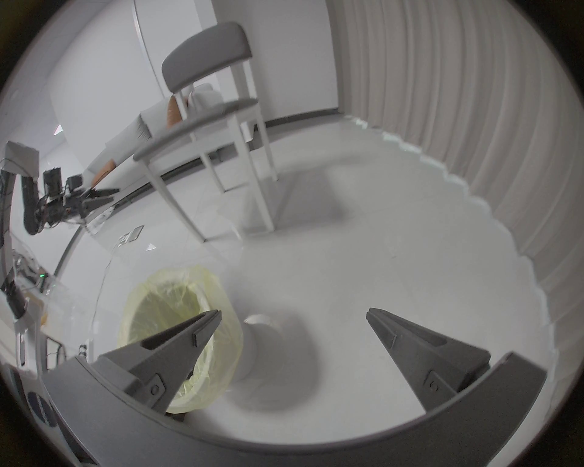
[request] Which one's nearer, pixel 419,292 or pixel 308,200? Tell me briefly.
[reply] That's pixel 419,292.
[request] Tell me if pixel 329,187 is nearer to the camera than 42 centimetres. Reply YES or NO.
[reply] NO.
[request] Along the viewing direction, how far away is pixel 405,202? Report lengths in cm. Tell me briefly.
[reply] Looks like 57.2 centimetres.
[request] Report the depth value at pixel 236,349. Report lengths in cm. Tell me briefly.
[reply] The camera is 20.5 centimetres from pixel 236,349.
[request] Estimate the distance between the camera and pixel 286,134. Report lengths in cm. Tell me briefly.
[reply] 140.2 centimetres, roughly.
[request] So how far away from us is pixel 388,253 in this picture? Report lengths in cm. Tell me briefly.
[reply] Estimated at 45.6 centimetres.
